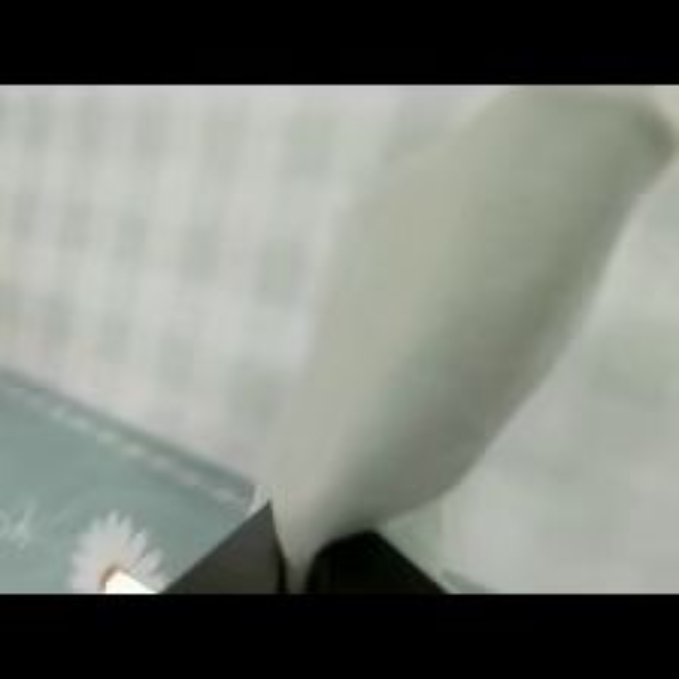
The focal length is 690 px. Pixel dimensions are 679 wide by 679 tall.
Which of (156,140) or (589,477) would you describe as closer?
(589,477)

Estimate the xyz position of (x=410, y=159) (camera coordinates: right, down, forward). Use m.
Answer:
(0.066, -0.124, 0.396)

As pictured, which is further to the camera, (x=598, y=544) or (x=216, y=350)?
(x=216, y=350)

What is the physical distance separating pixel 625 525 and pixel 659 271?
0.126 meters

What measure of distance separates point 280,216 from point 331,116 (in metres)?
0.071

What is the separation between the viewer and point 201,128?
49.2cm

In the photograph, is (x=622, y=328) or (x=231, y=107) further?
(x=231, y=107)

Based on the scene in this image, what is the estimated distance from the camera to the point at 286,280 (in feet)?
1.503

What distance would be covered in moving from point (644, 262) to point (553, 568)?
16.5 cm

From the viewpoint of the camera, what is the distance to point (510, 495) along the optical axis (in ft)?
1.256

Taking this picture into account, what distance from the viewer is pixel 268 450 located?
476 mm

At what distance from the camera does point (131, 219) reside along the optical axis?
0.537 metres

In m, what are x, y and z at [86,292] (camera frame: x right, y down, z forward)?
(-0.173, -0.070, 0.575)

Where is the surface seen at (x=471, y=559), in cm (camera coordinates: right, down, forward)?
(10.1, 10.4, 39.8)

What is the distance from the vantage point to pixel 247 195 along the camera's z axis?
477mm

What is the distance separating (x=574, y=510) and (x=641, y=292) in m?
0.116

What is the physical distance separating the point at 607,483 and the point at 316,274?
0.681 ft

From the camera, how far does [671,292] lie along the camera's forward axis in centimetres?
32.9

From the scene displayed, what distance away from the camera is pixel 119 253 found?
54.8 cm

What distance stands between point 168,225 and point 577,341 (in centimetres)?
30.2

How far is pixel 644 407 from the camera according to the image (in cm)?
34.0
